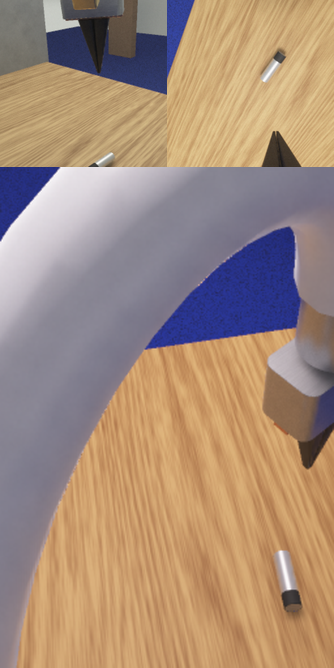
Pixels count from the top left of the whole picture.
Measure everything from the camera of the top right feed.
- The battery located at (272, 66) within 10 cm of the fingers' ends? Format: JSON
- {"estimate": false}
